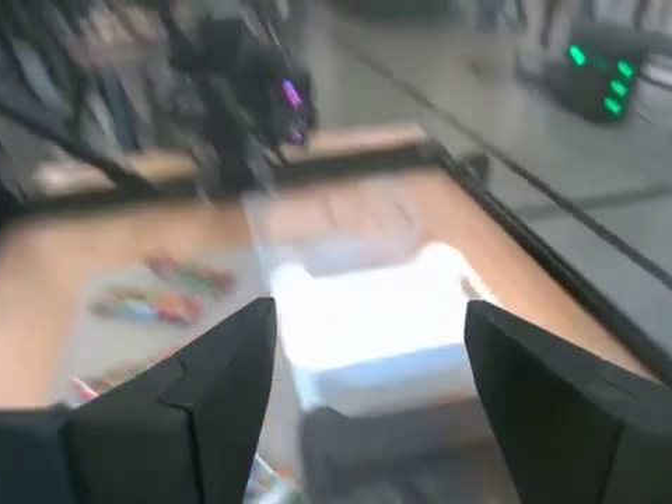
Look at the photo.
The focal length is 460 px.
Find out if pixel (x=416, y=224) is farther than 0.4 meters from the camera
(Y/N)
Y
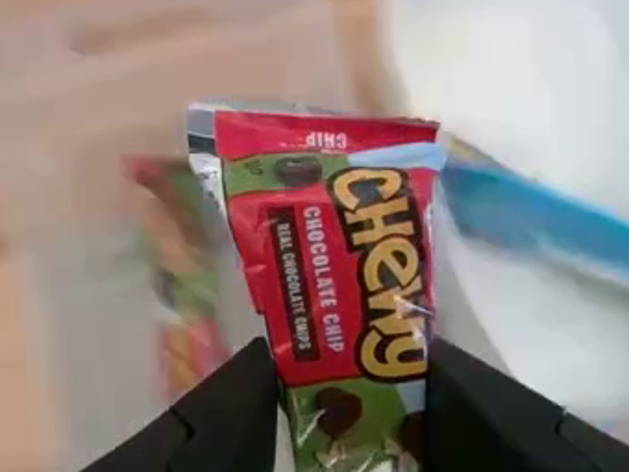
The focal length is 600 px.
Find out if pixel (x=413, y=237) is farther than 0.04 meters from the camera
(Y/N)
Y
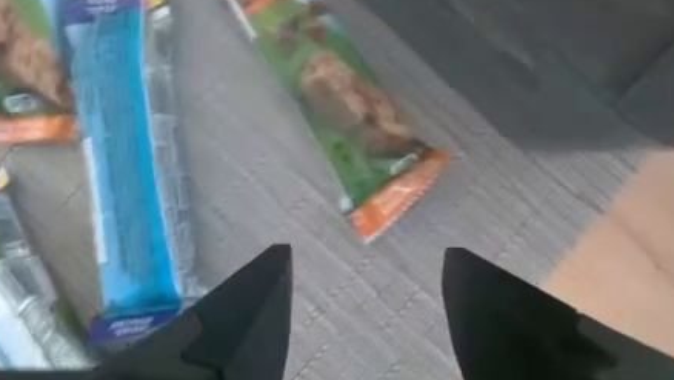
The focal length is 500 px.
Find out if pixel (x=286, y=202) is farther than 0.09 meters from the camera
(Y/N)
Y
